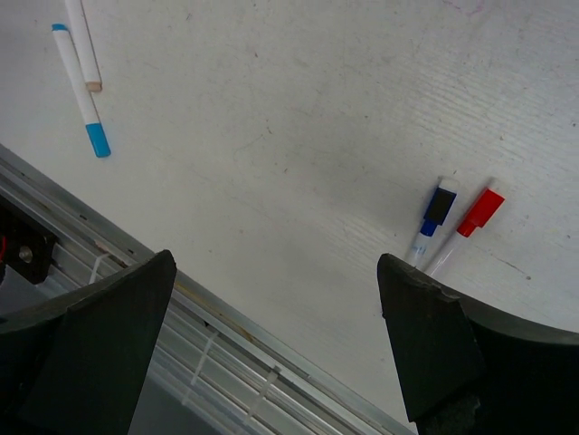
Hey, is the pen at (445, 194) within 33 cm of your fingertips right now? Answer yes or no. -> Yes.
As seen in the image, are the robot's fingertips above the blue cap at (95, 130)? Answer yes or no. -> No.
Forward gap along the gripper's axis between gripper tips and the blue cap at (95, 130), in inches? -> 7.5 in.
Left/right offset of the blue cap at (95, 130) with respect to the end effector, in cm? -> 17.6 cm left.
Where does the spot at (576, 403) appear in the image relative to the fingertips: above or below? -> Below.
